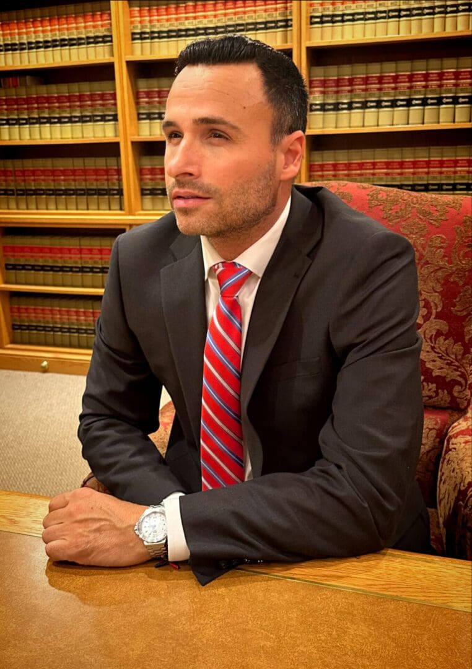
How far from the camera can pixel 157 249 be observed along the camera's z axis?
1.29 metres

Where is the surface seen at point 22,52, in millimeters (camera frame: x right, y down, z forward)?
(-1154, -1522, 3416)

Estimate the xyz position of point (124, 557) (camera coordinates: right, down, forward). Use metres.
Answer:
(-0.15, 0.30, 0.86)

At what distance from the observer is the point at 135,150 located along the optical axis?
11.2ft

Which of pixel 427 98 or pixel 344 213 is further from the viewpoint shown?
pixel 427 98

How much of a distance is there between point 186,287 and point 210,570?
0.55 metres

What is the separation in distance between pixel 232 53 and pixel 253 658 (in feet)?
3.07

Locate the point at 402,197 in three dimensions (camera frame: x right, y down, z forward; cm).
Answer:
(41, -34, 156)

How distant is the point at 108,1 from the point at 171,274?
261 centimetres

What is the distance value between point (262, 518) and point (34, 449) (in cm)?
218

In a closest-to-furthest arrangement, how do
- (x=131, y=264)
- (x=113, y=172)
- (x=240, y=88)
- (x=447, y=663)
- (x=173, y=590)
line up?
(x=447, y=663)
(x=173, y=590)
(x=240, y=88)
(x=131, y=264)
(x=113, y=172)

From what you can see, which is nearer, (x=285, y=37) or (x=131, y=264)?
(x=131, y=264)

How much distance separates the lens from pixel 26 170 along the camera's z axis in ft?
12.1

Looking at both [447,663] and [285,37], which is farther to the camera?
[285,37]

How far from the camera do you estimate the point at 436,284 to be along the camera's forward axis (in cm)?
149

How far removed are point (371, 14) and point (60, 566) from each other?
281cm

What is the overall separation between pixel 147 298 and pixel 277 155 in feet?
1.21

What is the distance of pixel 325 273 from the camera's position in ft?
3.67

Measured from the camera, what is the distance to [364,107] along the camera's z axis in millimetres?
3020

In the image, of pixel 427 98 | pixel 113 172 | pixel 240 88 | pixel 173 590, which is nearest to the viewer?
pixel 173 590

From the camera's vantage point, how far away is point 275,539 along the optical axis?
0.88m

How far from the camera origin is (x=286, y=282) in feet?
3.72

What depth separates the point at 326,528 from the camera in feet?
2.94
